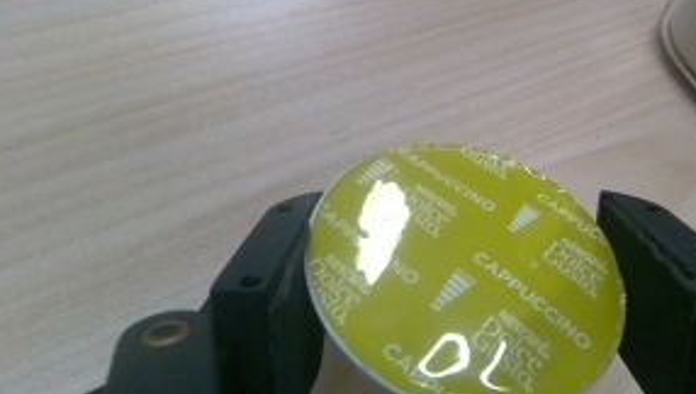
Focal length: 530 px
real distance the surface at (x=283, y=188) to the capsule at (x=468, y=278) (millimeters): 74
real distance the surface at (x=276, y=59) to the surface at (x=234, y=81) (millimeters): 15
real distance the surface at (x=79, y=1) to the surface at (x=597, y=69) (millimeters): 168
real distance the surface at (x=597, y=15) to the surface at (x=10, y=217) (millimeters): 199
